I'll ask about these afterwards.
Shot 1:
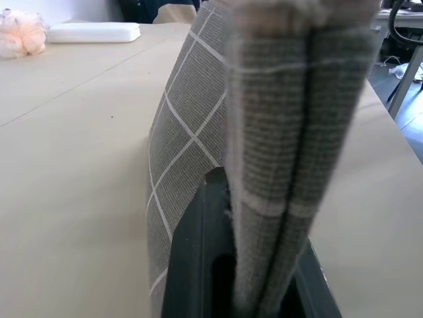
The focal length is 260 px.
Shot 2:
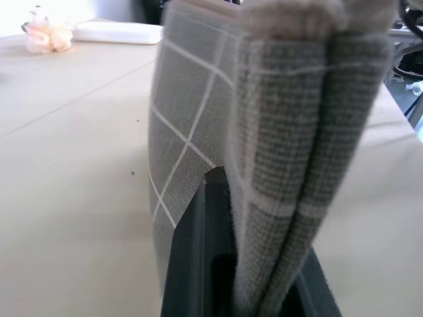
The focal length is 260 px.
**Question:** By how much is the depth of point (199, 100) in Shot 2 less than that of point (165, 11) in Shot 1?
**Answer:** 80.4 cm

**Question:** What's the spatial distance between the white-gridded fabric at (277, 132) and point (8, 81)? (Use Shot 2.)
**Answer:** 46.9 cm

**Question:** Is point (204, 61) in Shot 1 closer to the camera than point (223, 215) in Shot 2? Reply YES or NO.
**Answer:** NO

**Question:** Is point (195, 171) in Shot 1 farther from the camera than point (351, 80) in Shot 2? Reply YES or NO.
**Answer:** YES

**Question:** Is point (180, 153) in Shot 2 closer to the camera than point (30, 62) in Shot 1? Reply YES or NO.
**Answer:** YES

